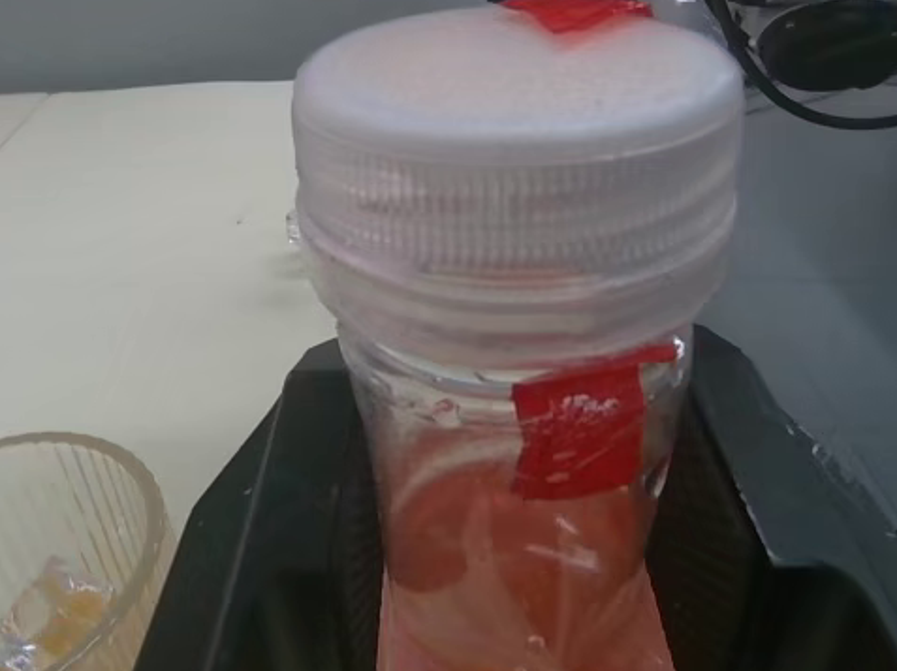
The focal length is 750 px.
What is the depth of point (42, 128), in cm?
55.8
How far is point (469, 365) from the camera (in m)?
0.058
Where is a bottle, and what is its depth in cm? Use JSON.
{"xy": [501, 380], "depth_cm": 5.8}
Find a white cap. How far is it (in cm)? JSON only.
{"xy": [559, 188], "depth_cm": 5.2}
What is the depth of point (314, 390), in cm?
7.0
